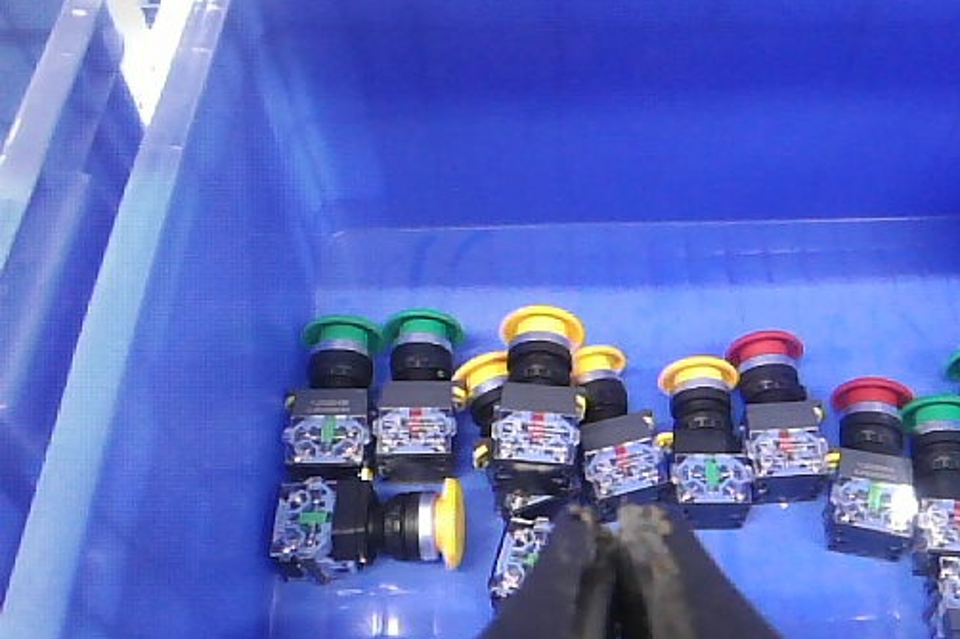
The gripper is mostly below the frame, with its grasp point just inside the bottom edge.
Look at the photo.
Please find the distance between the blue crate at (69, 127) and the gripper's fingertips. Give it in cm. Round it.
Roughly 33 centimeters.
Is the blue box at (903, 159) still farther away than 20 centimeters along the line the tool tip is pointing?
Yes.
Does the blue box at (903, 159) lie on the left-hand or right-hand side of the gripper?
Should be right.
